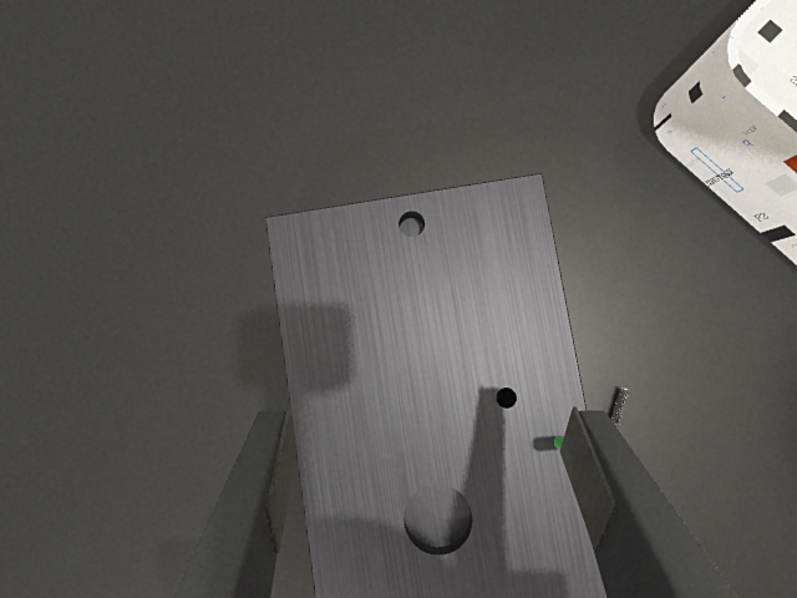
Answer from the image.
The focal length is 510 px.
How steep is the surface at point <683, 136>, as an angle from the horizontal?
90 deg
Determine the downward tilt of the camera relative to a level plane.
84 deg
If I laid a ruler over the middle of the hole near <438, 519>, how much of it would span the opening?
2 centimetres
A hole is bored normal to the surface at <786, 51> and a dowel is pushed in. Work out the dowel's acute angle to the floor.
90 deg
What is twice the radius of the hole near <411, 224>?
1 centimetre
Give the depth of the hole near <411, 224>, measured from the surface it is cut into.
1 centimetre
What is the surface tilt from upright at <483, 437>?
90 deg
